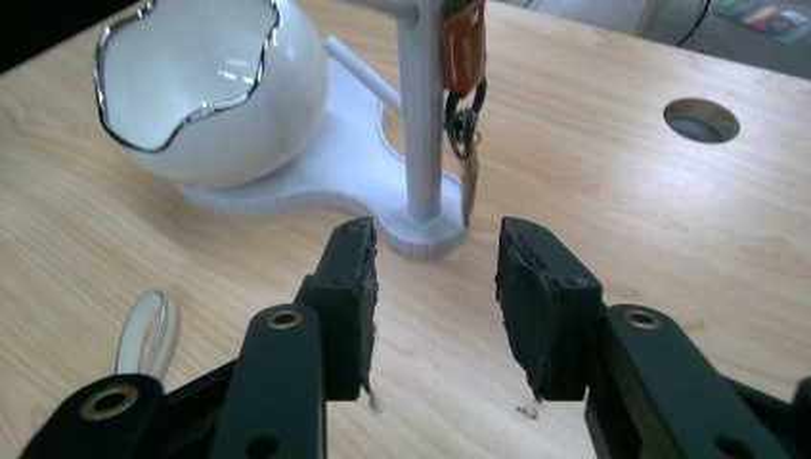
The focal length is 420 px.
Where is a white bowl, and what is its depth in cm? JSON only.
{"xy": [213, 64], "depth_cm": 28.3}
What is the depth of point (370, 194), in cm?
26.0
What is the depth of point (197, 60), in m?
0.28
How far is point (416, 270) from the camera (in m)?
0.24
